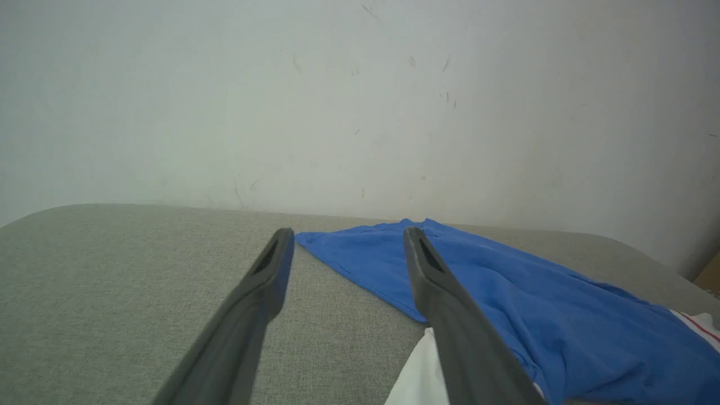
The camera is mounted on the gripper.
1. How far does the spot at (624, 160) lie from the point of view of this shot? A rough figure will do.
618 millimetres
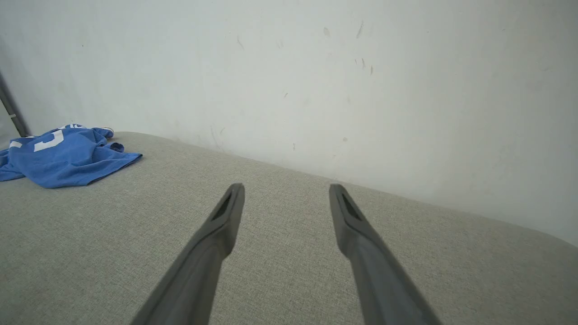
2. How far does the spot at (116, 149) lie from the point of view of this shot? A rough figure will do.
457 millimetres
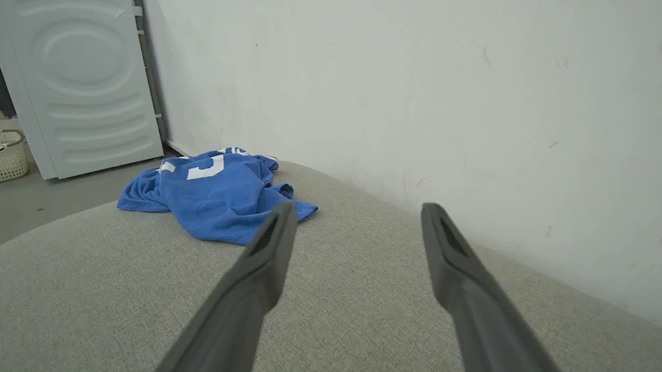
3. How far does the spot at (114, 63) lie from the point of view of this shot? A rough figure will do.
1406 millimetres
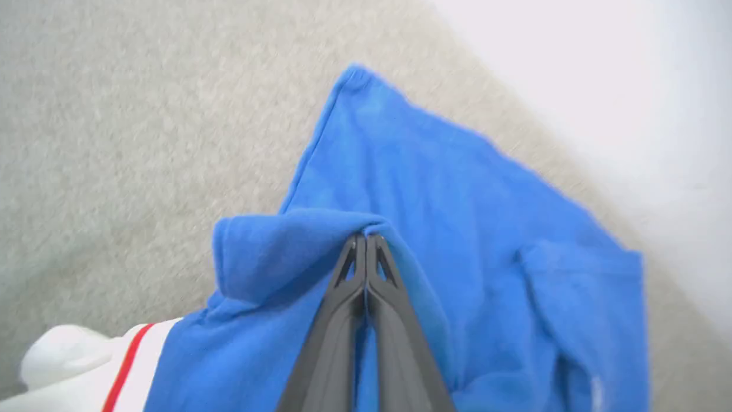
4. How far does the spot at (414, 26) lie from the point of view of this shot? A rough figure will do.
288 millimetres
